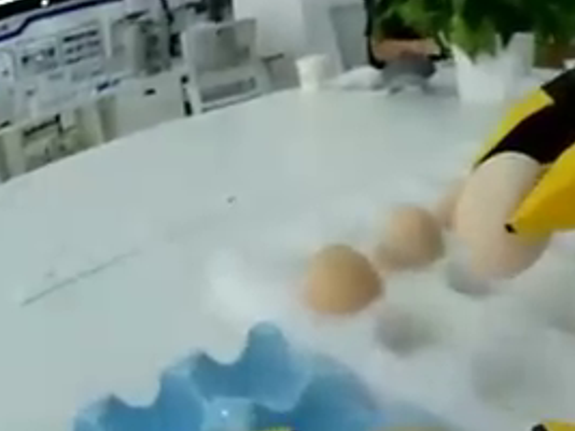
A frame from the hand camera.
The white tray near (552, 358) lies at roughly 15.5 cm from the camera.
Between the blue egg tray near (166, 423) and the spot at pixel (173, 326), the nearer to the camera turns out to be the blue egg tray near (166, 423).
Measured from the camera, the farther of the large white round table near (24, 272) and the spot at pixel (511, 345) is the large white round table near (24, 272).
The camera sees the spot at pixel (67, 231) at a depth of 47.8 cm.
The blue egg tray near (166, 423) and the large white round table near (24, 272) sit about 30.9 cm from each other.
The distance between the camera and the spot at pixel (229, 350) comes out to 25.0 cm.
The white tray near (552, 358) and the spot at pixel (334, 126) are 57.2 cm apart.
The depth offset of the spot at pixel (37, 91) relative to the spot at pixel (334, 126) is 204.6 cm.
